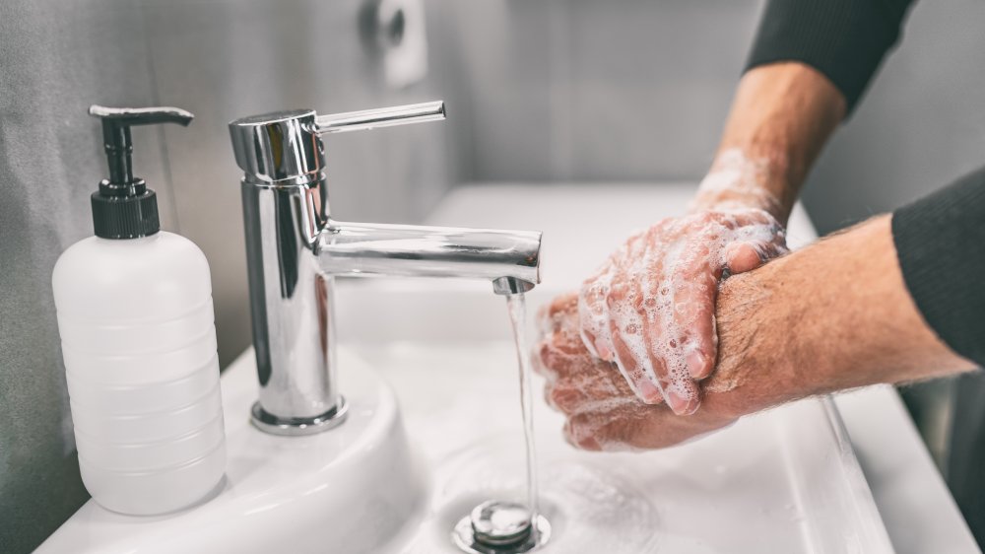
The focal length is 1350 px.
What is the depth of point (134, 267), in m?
0.606
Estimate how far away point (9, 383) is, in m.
0.636
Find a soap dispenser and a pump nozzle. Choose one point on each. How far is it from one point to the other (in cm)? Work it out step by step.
Soap dispenser: at (140, 342), depth ≈ 61.2 cm
Pump nozzle: at (121, 185), depth ≈ 61.3 cm
Difference across the image ≈ 7.2 cm
Depth difference = 61.3 − 61.2 = 0.1 cm
Distance = √(difference across the image² + depth difference²) = √(7.2² + 0.1²) = 7.2 cm
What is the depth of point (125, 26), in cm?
71.2
